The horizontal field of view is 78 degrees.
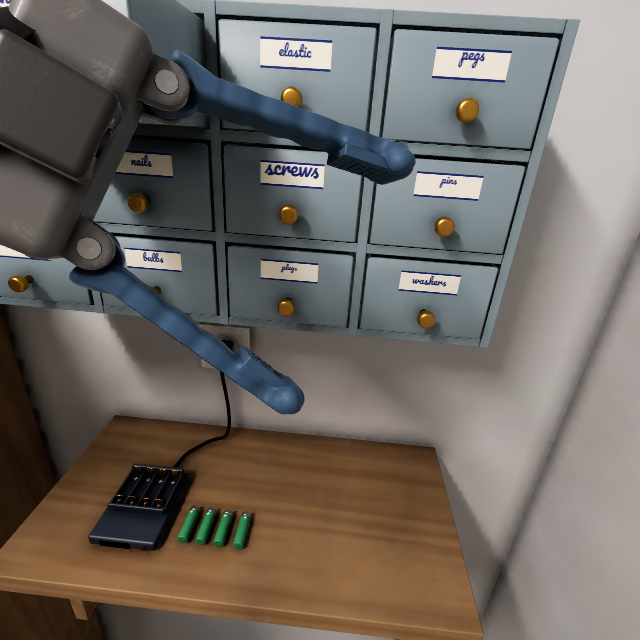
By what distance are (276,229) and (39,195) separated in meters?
0.258

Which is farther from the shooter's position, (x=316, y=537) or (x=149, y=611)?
(x=149, y=611)

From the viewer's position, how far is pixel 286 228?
1.283 ft

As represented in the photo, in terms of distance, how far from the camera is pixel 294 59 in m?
0.330

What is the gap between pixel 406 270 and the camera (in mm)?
400

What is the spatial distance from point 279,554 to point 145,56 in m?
0.548

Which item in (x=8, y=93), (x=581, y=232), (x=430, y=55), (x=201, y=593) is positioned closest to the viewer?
(x=8, y=93)

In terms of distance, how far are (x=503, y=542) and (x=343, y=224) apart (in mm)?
781

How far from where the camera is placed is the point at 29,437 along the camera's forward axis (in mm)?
733

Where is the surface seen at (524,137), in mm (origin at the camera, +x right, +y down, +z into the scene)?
(178, -159, 342)

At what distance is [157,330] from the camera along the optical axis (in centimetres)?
65.7

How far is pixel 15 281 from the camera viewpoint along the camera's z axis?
415mm

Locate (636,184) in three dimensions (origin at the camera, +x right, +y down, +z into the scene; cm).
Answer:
(41.0, -17.6, 50.9)

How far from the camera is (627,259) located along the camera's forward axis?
550 millimetres

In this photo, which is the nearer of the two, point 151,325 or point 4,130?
point 4,130

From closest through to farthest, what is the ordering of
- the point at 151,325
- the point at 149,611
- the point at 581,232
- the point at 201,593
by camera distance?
the point at 201,593 < the point at 581,232 < the point at 151,325 < the point at 149,611

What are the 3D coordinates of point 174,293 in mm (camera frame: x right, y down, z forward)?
(-160, -29, 431)

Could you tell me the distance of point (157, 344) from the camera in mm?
669

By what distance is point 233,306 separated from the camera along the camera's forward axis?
1.418 ft

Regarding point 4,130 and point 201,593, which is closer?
point 4,130

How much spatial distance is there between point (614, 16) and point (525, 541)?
0.831 m

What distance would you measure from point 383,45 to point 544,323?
0.463 meters

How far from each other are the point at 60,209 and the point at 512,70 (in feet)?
1.145
